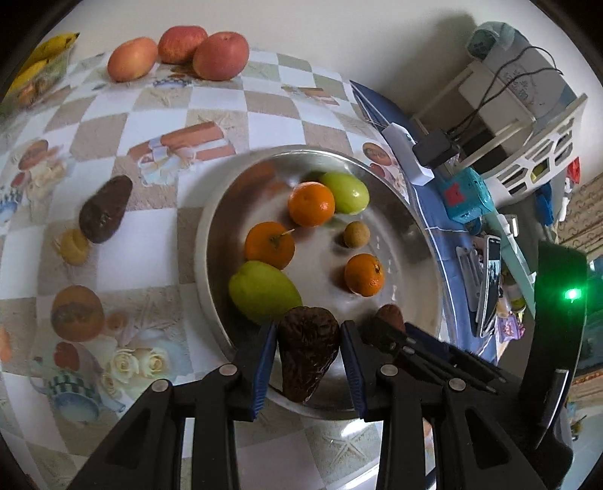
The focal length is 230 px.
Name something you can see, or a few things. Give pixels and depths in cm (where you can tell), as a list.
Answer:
- dark wrinkled avocado (307, 348): 10.8 cm
- small yellow fruit (75, 247)
- white basket (535, 150)
- steel bowl (422, 241): 23.2 cm
- checkered tablecloth (124, 278): 12.3 cm

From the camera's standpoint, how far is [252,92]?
22.9 centimetres

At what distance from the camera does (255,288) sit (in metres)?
0.131

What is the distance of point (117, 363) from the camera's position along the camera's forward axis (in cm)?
10.3

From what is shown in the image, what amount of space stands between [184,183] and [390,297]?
21.8cm

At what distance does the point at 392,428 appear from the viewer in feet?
0.167

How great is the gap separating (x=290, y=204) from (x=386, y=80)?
19.33 inches

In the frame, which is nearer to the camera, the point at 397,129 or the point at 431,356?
the point at 431,356

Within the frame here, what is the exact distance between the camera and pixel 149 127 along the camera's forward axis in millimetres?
155

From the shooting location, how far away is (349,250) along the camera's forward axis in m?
0.216

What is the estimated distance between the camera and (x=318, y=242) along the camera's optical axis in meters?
0.203

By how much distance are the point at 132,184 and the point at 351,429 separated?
26.7cm

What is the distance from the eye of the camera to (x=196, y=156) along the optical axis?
0.172m

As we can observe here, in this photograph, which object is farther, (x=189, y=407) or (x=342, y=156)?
(x=342, y=156)

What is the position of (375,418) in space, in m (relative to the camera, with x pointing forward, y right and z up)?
(0.065, 0.024, -0.053)

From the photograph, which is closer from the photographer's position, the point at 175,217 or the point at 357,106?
the point at 175,217

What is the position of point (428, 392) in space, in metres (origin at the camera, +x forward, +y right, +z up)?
(0.067, 0.045, -0.047)

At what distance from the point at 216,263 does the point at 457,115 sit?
706 millimetres
